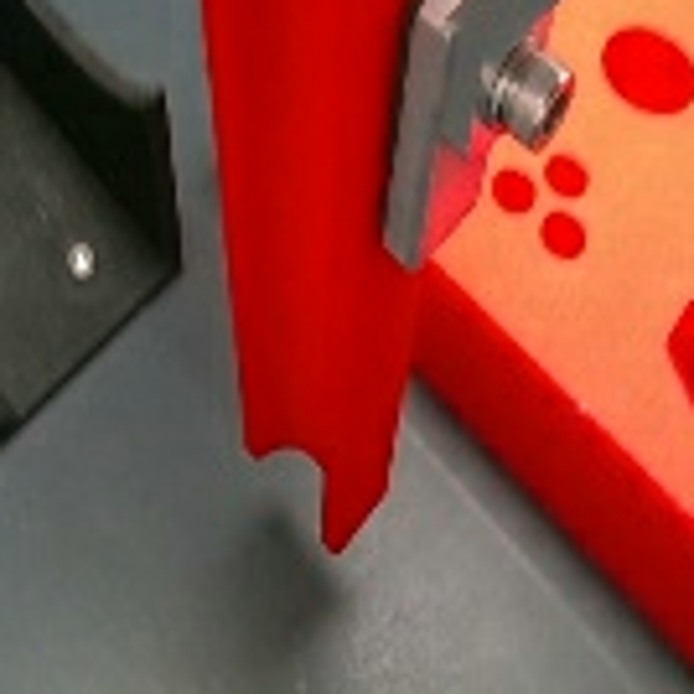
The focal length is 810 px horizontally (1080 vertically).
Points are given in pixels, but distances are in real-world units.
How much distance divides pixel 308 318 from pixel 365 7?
0.07 metres

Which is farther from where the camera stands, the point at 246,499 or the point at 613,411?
the point at 246,499

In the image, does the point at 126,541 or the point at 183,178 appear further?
the point at 183,178

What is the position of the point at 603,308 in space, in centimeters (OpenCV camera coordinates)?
(8.1, -1.0, 26.4)

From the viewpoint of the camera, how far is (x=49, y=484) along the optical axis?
0.28 metres

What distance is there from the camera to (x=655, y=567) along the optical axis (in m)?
0.26

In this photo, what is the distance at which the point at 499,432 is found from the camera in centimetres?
28.5

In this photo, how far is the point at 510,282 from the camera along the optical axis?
0.27 meters

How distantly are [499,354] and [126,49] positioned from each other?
207 mm

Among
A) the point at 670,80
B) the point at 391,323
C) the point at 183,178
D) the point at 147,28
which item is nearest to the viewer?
the point at 391,323

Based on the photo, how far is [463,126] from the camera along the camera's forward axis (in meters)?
0.12

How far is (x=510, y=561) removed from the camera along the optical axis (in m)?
0.28

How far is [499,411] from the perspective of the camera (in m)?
0.28

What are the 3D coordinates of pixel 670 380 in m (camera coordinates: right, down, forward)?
(0.098, 0.007, 0.256)

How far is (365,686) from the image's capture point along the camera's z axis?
0.853 feet

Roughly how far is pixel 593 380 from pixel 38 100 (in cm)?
23.5

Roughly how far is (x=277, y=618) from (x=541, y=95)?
0.615 feet

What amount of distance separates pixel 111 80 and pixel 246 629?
14.5cm

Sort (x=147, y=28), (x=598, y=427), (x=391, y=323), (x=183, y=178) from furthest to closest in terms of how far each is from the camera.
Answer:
(x=147, y=28)
(x=183, y=178)
(x=598, y=427)
(x=391, y=323)

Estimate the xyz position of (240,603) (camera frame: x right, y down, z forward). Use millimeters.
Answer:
(-35, 62, 266)

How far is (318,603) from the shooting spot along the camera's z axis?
0.881 feet

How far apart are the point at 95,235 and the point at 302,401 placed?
14.1 cm

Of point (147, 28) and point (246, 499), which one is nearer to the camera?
point (246, 499)
